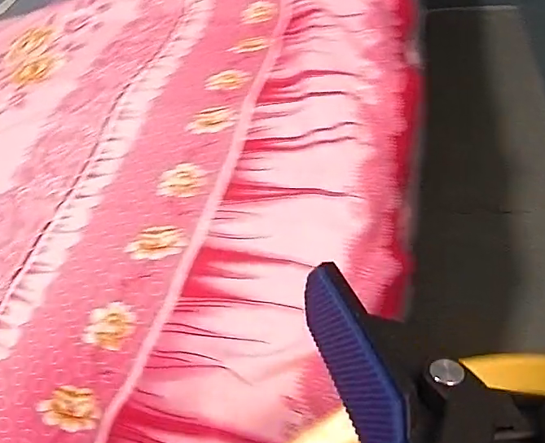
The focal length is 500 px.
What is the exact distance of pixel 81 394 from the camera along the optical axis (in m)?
0.36

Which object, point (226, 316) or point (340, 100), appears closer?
point (226, 316)

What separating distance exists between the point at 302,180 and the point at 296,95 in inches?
4.97

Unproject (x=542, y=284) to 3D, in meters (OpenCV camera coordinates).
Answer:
(0.512, 0.135, 0.841)

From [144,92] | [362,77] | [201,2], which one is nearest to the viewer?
[362,77]

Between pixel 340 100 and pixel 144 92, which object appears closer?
pixel 340 100

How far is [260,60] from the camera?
2.067 ft

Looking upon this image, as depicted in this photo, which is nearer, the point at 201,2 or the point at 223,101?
the point at 223,101

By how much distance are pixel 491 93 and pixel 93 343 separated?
1.19 m

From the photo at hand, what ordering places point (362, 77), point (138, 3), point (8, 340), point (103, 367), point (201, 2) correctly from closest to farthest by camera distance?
point (103, 367) → point (8, 340) → point (362, 77) → point (201, 2) → point (138, 3)

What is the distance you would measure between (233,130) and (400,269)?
0.24 m

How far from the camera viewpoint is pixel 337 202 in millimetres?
441

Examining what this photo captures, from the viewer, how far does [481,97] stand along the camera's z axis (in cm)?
122.3

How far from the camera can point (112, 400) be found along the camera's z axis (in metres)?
0.35

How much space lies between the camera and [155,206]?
1.622 ft

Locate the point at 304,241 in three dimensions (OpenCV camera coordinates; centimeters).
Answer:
(2.7, 1.7, 42.2)

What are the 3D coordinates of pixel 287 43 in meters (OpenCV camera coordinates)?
(0.026, -0.229, 0.628)

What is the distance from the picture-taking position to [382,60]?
1.847 ft

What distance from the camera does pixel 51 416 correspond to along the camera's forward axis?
345mm

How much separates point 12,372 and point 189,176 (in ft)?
0.86

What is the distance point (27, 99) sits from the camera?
731mm

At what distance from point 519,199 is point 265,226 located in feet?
2.51

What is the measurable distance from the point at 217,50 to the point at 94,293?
15.97 inches
